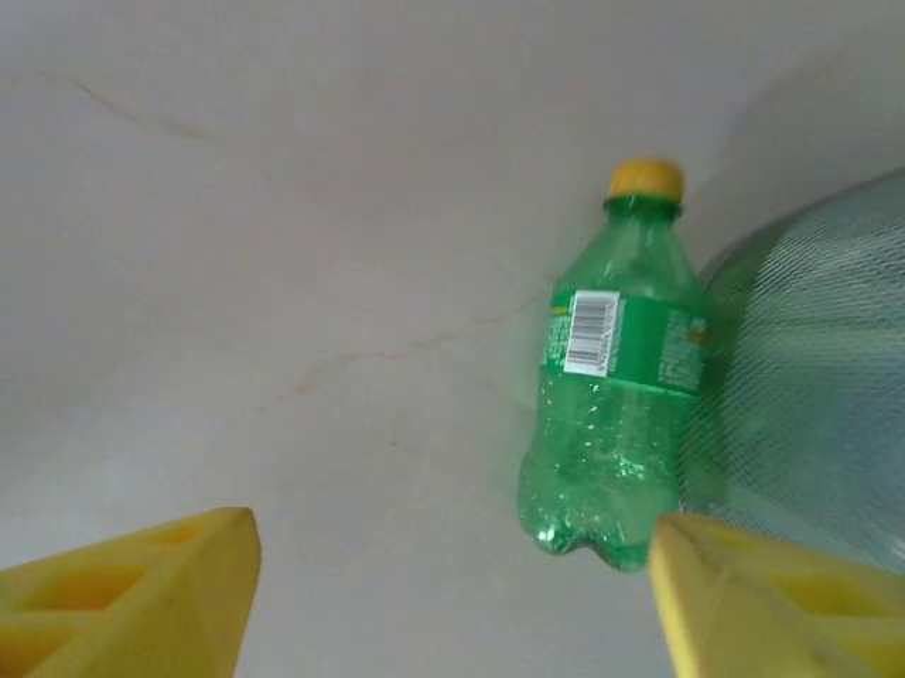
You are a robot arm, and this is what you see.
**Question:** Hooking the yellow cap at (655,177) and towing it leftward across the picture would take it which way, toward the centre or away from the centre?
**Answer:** toward the centre

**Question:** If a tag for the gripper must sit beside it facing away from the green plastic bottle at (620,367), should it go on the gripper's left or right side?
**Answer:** left

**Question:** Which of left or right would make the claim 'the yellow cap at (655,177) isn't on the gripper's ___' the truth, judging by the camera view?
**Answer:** left

